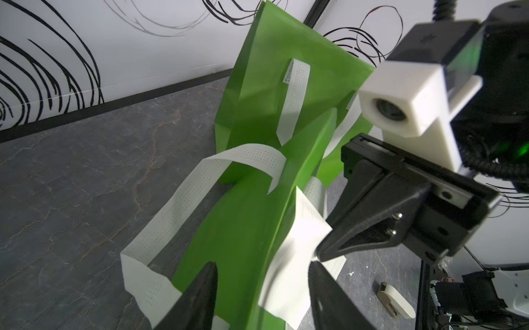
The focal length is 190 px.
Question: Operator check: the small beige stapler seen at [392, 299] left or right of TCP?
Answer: right

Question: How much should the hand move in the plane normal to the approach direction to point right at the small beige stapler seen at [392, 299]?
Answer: right: 26.5 cm, down: 31.0 cm

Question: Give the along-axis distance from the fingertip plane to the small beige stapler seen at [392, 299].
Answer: roughly 15.9 cm

